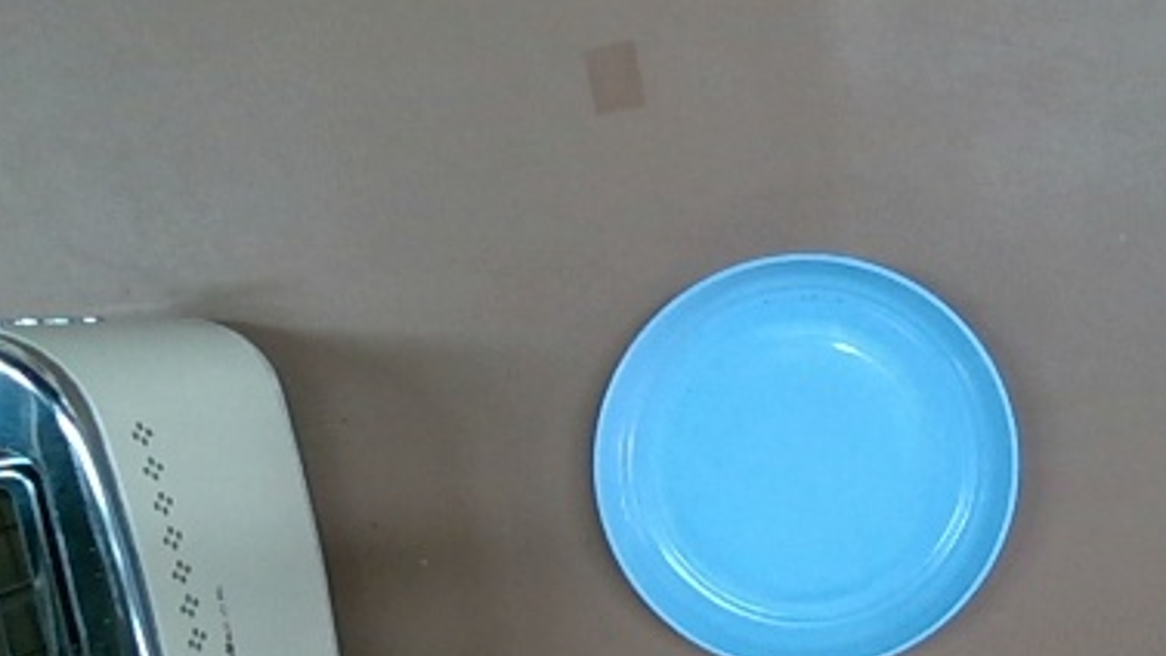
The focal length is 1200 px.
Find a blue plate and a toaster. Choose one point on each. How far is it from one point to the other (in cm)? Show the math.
Blue plate: at (805, 428), depth ≈ 57.5 cm
Toaster: at (78, 490), depth ≈ 40.7 cm
Difference in the image plane ≈ 25.7 cm
Depth difference = 57.5 - 40.7 = 16.8 cm
Total distance = sqrt(difference in the image plane^2 + depth difference^2) = sqrt(25.7^2 + 16.8^2) = 30.7 cm
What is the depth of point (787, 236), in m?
0.568
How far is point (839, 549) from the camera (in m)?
0.585
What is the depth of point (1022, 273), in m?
0.570
